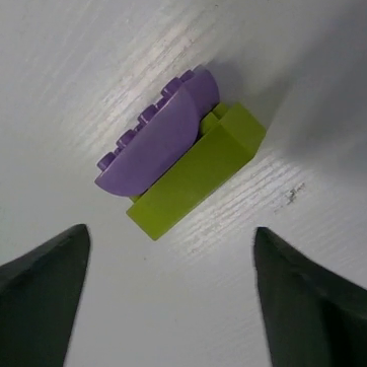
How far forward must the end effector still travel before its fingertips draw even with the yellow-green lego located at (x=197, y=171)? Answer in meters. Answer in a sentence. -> Counting only the direction the gripper points, the yellow-green lego located at (x=197, y=171) is ahead of the jaw tips by 0.025 m.
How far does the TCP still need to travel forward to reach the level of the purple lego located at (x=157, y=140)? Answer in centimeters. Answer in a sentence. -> Depth-wise, along the approach, the purple lego located at (x=157, y=140) lies in front of the fingers by 3.4 cm.
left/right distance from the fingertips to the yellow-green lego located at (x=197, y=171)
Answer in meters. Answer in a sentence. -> The lateral shift required before the jaws line up with the yellow-green lego located at (x=197, y=171) is 0.010 m right.
